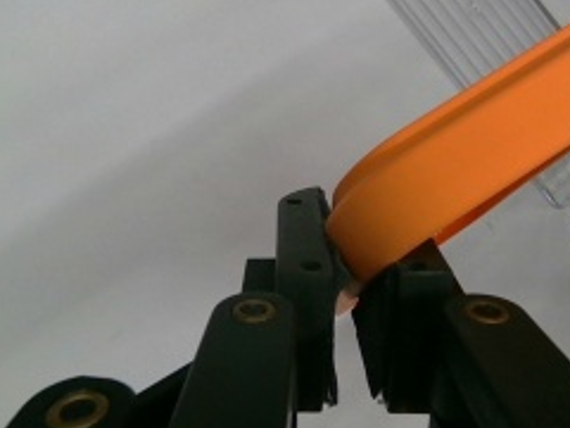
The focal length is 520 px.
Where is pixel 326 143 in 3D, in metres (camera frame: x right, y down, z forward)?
(0.022, -0.037, 0.273)

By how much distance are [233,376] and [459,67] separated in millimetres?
286

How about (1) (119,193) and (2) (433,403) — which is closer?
(2) (433,403)

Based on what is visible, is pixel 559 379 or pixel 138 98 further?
pixel 138 98

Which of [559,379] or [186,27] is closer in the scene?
[559,379]

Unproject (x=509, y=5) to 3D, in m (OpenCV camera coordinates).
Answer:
(0.142, -0.131, 0.323)

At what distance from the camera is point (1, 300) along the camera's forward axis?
0.720 ft

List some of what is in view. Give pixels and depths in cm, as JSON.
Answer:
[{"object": "case", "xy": [542, 103], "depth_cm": 8.2}]

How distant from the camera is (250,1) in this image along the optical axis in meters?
0.281

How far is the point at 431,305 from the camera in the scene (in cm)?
7.9

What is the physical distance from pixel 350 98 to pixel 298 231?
0.201 meters

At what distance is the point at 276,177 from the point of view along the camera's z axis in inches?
10.32

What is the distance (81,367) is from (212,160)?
0.111 metres

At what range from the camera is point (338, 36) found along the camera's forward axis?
0.290 meters

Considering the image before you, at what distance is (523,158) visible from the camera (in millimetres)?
82

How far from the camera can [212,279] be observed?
242mm

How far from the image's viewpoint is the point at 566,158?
308 millimetres

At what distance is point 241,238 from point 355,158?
76mm
